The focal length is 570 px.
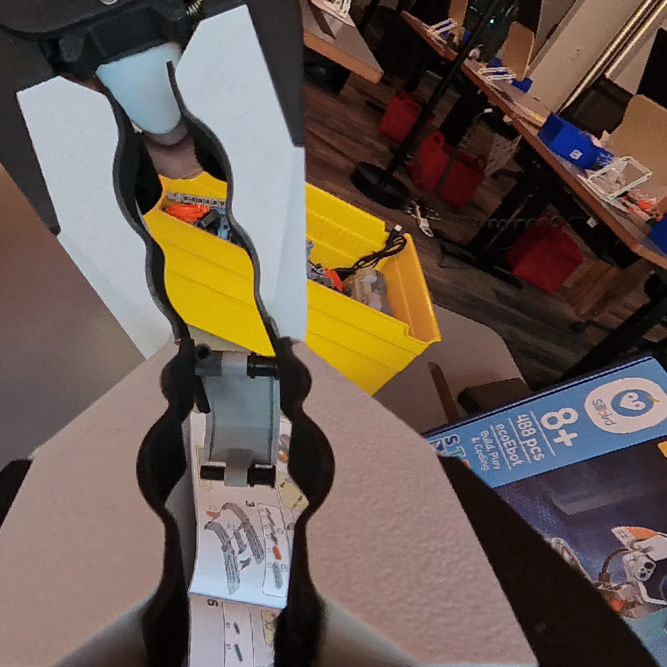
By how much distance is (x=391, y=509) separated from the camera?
0.084 metres

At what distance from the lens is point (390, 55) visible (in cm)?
506.6

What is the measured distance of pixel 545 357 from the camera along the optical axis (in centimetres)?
302.4

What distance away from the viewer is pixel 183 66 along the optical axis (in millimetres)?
158

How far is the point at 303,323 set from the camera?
0.533 feet

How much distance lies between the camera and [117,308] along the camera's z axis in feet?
0.511

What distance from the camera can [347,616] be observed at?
6.7 cm

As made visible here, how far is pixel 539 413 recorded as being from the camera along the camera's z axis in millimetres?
415
